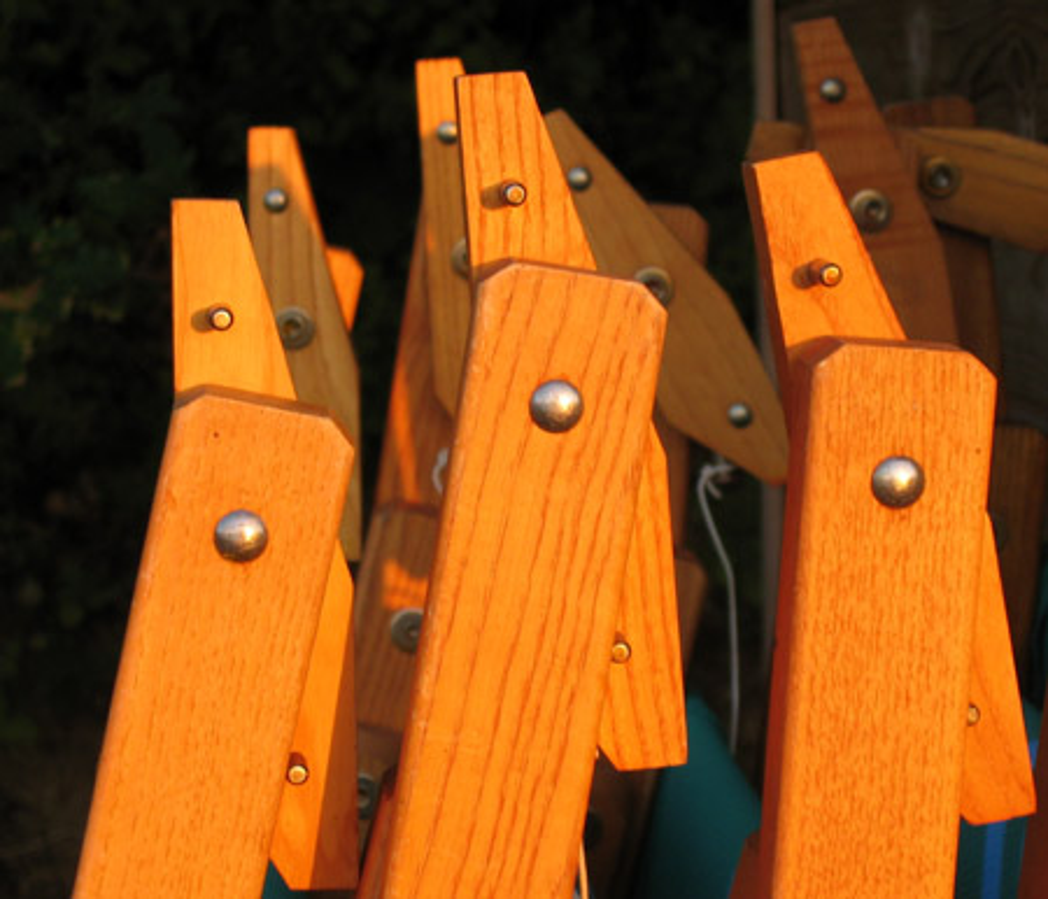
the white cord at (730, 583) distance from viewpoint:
93.0 centimeters.
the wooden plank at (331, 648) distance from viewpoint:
61.6 centimeters.
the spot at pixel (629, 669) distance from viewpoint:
63.3 centimeters.
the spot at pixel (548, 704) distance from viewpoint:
57.2 centimeters.
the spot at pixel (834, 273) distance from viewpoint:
61.4 centimeters.
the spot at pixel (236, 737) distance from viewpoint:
57.3 centimeters.
